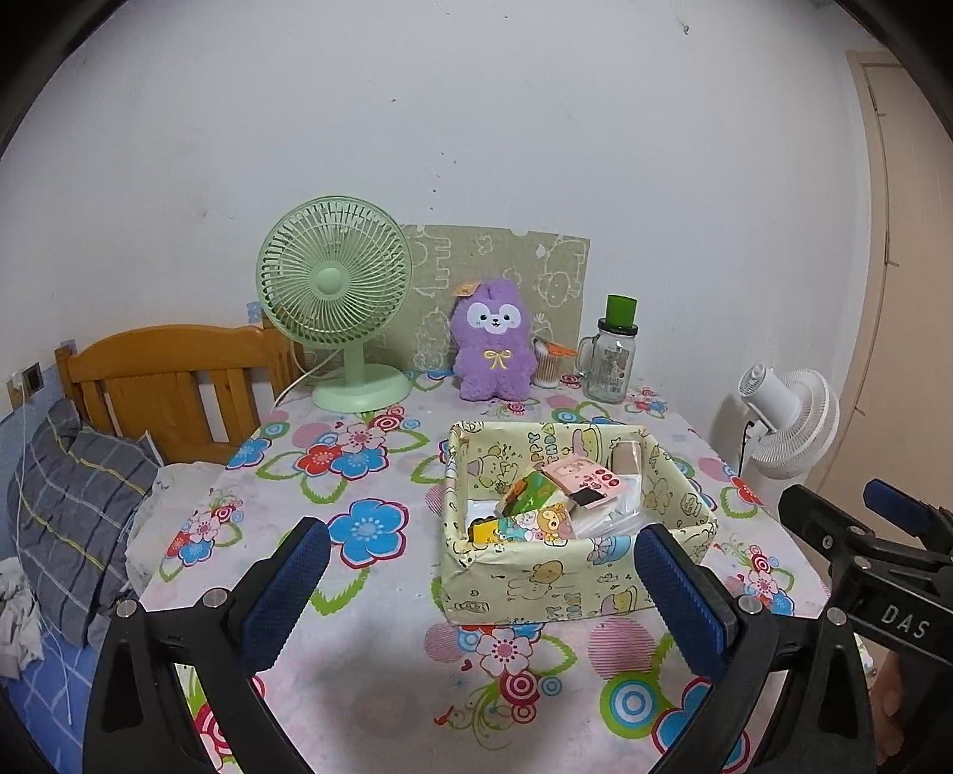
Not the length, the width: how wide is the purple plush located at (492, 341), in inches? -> about 4.9in
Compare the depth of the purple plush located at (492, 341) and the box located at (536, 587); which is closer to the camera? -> the box
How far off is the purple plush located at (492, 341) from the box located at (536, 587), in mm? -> about 433mm
